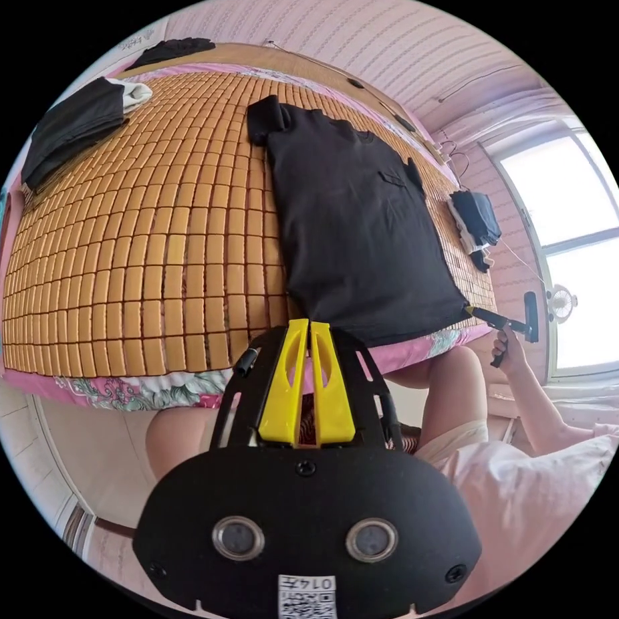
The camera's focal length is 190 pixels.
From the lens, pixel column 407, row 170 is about 42 centimetres away.
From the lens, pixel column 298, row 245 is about 23 centimetres away.
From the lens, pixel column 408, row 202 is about 38 centimetres away.
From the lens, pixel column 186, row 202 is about 19 centimetres away.
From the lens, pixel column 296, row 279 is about 23 centimetres away.
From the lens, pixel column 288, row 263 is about 23 centimetres away.
